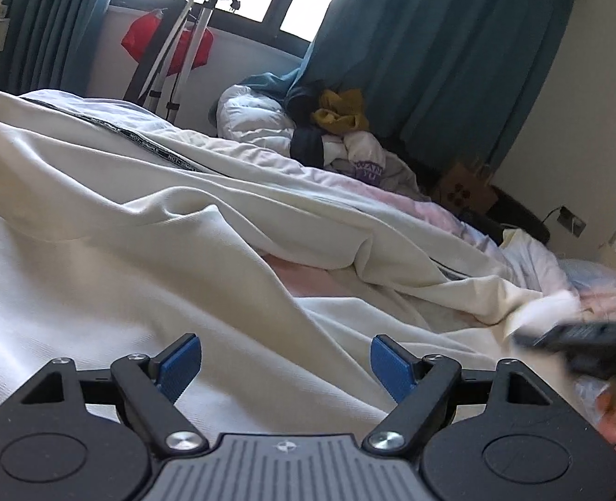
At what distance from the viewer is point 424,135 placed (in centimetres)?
172.9

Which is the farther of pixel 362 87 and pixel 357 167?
pixel 362 87

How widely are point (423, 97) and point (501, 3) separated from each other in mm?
821

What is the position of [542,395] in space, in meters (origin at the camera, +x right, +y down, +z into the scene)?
(0.065, 0.039, 0.072)

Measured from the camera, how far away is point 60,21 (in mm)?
957

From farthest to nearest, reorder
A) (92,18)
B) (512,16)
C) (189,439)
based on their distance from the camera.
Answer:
(512,16) → (92,18) → (189,439)

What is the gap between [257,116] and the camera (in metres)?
1.108

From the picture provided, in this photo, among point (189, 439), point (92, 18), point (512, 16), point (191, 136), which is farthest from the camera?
point (512, 16)

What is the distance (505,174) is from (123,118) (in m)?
2.130

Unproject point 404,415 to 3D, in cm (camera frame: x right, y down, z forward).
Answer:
(2.2, 3.7, 7.0)

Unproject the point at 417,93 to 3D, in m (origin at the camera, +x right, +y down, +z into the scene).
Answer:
(0.573, -0.810, 1.598)

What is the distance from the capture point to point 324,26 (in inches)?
48.65

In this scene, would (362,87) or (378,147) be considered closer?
(378,147)

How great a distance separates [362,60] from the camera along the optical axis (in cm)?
140.9

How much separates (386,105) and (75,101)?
1.475m

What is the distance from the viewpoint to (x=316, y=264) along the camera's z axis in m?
0.388

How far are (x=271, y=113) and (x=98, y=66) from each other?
2.891 ft

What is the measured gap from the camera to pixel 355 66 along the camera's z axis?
55.49 inches

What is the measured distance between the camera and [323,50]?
4.267 feet

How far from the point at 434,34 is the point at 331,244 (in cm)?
158.6

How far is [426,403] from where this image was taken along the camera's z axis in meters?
0.075

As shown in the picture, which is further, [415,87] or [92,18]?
[415,87]

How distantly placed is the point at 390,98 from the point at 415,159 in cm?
36.4
